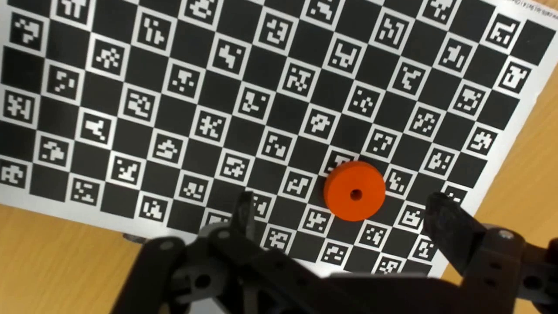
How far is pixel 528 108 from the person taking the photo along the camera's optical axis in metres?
0.192

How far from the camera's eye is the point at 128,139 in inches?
7.14

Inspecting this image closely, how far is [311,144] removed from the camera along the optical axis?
190 mm

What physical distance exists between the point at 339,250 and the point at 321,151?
7.0cm

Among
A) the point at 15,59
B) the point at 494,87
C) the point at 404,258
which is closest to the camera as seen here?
the point at 15,59

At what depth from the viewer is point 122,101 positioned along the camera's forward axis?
175 mm

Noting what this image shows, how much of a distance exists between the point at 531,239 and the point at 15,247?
37.3 cm

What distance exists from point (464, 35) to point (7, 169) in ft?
0.877

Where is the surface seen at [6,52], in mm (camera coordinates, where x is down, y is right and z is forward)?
(-55, -140, 163)

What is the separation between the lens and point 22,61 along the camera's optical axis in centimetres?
16.5

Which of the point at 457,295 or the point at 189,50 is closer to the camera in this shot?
the point at 457,295

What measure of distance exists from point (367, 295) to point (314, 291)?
0.67 inches

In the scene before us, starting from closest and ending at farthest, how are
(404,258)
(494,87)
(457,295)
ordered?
(457,295), (494,87), (404,258)

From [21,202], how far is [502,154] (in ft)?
0.959

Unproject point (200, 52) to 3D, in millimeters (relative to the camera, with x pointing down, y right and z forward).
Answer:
(-57, -42, 170)

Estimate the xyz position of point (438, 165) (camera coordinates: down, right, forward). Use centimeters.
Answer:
(0.4, 9.8, 19.9)

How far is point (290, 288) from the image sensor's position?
82 millimetres

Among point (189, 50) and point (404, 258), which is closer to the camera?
point (189, 50)

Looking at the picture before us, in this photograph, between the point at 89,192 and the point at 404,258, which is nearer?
the point at 89,192

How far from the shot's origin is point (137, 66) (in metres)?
0.170

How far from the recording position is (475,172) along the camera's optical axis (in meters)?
0.203

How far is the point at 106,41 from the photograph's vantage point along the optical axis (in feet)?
0.543

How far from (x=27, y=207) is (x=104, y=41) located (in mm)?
110
